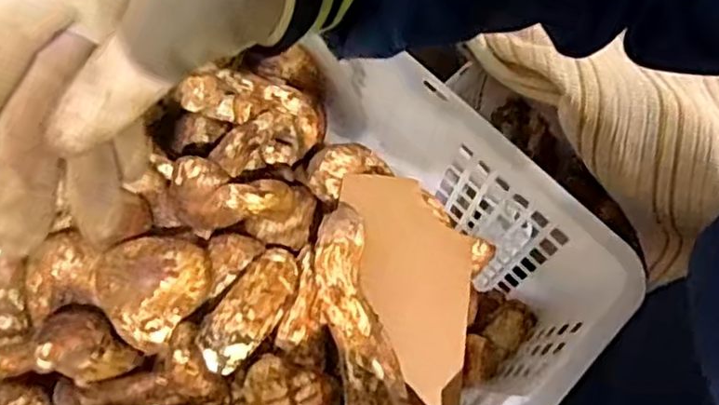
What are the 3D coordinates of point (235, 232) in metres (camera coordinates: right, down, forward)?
(-0.080, 0.019, 0.419)

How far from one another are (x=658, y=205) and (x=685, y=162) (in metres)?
0.051

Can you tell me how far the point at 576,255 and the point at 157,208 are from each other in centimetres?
25.8

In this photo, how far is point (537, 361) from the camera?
36.9 centimetres

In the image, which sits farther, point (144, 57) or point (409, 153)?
point (409, 153)

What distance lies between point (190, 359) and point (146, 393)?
0.051 m

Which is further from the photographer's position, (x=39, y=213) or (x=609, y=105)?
(x=609, y=105)

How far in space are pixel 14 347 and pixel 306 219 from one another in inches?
7.47

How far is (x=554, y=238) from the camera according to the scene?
1.262 feet

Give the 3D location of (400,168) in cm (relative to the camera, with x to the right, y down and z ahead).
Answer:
(2.9, -2.5, 46.1)

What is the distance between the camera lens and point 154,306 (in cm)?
37.3

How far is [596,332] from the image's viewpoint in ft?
1.126

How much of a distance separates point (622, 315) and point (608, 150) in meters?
0.249

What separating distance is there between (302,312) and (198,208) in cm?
9.0

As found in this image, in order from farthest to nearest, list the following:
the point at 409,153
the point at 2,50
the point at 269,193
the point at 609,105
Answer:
the point at 609,105
the point at 409,153
the point at 269,193
the point at 2,50

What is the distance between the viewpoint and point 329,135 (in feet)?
1.716

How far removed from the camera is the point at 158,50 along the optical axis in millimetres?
195

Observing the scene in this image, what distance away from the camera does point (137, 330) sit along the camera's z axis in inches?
14.78

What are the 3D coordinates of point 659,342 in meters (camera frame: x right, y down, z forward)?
(0.154, 0.071, 0.350)

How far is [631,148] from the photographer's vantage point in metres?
0.551

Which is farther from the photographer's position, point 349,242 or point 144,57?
point 349,242

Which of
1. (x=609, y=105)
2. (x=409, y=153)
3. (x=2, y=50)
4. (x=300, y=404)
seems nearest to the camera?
(x=2, y=50)

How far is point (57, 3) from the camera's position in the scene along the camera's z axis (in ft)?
0.621
